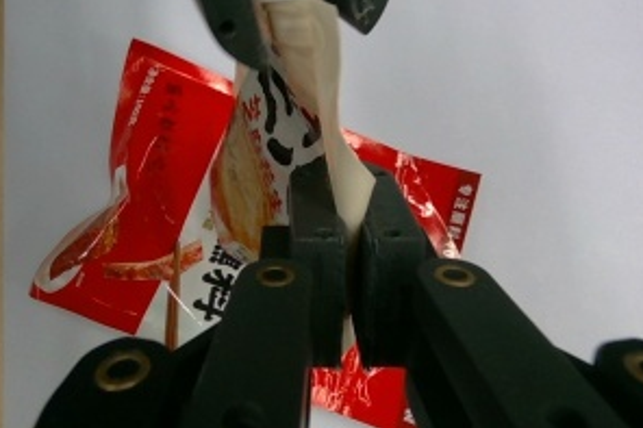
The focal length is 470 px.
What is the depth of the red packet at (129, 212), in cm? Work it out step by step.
Real size ≈ 14.7 cm
Edges: (86, 316), (191, 63)
Size in the image = sqrt((191 - 86)^2 + (316 - 63)^2) = 274 px
Distance from the camera = focal length * real size / size in the image = 470 * 14.7 / 274 = 25.2 cm
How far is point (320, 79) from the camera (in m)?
0.080
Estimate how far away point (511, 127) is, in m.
0.324
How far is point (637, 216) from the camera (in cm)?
32.7
